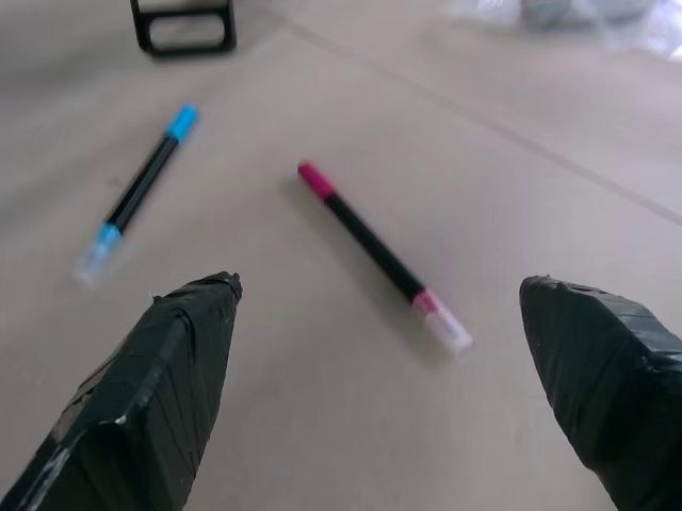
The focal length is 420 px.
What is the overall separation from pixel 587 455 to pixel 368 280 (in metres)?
0.14

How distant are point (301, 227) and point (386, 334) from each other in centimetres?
7.9

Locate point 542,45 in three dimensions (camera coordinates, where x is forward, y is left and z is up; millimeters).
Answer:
(326, -161, 165)

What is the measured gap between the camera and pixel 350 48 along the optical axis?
340mm

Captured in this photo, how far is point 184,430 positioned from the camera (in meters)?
0.07

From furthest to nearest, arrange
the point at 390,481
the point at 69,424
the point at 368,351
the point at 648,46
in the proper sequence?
the point at 648,46 > the point at 368,351 > the point at 390,481 > the point at 69,424

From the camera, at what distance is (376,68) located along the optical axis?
0.32 meters

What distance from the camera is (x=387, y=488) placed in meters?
0.15

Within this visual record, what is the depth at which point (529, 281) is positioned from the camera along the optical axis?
0.328ft

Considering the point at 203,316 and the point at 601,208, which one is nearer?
the point at 203,316

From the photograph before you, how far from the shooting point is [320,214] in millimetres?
240

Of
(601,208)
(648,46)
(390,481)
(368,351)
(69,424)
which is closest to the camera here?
(69,424)

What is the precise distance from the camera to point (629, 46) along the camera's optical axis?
1.035 feet

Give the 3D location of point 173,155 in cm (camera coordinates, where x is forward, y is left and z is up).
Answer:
(27.5, 10.8, 6.6)

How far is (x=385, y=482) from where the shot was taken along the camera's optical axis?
15.4 cm

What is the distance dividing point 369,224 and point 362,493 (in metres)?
0.13

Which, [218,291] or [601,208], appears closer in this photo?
[218,291]

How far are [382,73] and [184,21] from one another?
0.608 ft

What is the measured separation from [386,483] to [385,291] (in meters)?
0.09

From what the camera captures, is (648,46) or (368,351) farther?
(648,46)

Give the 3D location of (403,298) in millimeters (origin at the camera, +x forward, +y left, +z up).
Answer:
(205, -32, -21)

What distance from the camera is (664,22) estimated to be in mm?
325

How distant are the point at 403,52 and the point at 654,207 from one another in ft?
0.69
